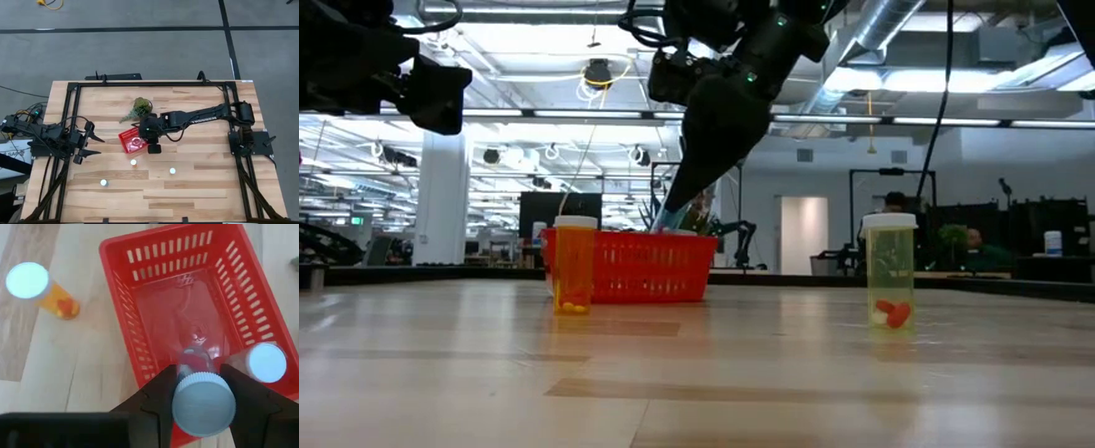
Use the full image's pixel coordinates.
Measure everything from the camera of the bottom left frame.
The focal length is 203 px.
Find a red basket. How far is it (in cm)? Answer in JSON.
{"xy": [166, 261], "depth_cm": 18.5}
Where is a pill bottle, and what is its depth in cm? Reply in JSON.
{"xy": [204, 404], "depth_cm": 8.0}
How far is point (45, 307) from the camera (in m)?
0.157
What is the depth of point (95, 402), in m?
0.180
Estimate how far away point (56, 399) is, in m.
0.178
